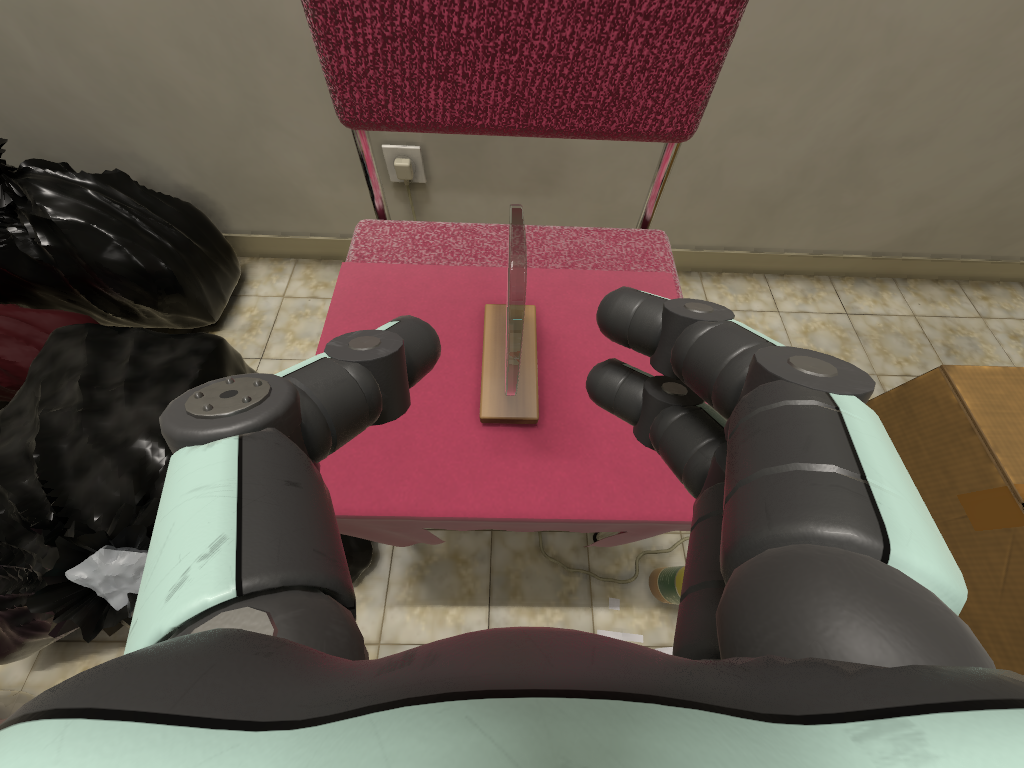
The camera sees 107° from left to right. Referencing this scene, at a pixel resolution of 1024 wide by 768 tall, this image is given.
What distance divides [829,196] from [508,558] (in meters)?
1.139

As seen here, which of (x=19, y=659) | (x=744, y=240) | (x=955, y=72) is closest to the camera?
(x=19, y=659)

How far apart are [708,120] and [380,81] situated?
0.698m

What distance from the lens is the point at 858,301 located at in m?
1.117

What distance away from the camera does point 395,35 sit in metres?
0.367

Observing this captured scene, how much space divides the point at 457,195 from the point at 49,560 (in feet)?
3.082

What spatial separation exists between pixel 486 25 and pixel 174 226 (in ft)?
2.943

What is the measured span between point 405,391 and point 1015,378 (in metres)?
0.878

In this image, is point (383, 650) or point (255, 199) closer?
point (383, 650)

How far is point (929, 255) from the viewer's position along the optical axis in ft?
3.583

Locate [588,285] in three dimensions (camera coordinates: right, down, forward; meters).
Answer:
(0.100, -0.129, 0.498)

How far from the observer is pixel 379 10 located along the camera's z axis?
353 mm

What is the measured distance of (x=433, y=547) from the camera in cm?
77.8

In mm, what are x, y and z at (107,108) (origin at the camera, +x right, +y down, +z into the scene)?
(-821, -559, 773)

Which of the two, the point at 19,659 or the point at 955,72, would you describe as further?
the point at 955,72

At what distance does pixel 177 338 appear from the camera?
0.713 m

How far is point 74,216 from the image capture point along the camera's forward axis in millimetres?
740

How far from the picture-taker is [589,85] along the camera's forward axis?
40.0 cm

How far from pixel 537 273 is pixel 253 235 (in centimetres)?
96.2

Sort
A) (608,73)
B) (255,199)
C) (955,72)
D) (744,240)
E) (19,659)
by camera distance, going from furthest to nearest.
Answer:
(744,240)
(255,199)
(955,72)
(19,659)
(608,73)

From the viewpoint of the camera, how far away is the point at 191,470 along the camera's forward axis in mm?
70

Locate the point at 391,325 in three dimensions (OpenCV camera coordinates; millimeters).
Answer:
(-44, -21, 138)
